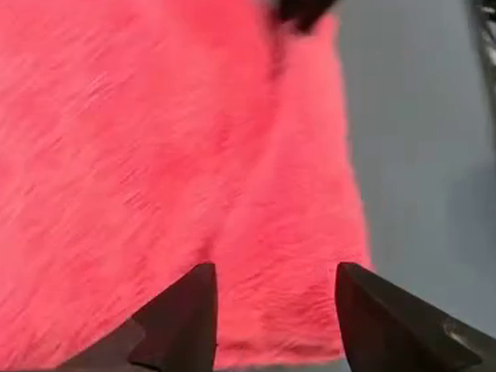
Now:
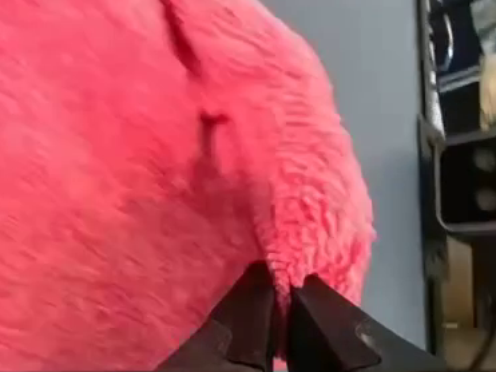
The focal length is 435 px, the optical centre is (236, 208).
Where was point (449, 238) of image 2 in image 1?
out of view
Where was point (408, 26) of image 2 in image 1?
[469, 57]
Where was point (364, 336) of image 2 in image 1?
on the gripper
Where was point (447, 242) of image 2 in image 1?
out of view
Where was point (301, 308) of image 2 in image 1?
on the gripper
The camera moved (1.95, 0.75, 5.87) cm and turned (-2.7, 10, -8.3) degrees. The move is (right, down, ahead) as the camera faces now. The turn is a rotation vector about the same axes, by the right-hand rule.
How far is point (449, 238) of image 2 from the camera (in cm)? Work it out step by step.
In image 1: out of view, so can't triangulate
Depth by eye ≈ 20.7 cm
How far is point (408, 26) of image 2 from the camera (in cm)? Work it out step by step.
In image 1: (469, 57)
Lens distortion: small
Corrected for the turn = (469, 57) rotated by (2.7, -10, 8.3) degrees = (401, 74)
Disparity in y = 74 − 26 = 48 px
Pixels from centre = 74 − 208 = -134 px
Depth = (focal length × move down − pixels from centre × move ahead) ÷ disparity = (435 × 0.75 − (-134) × 5.87) ÷ 48 = (326.25 − (-786.58)) ÷ 48 = 1112.83 ÷ 48 = 23.2 cm
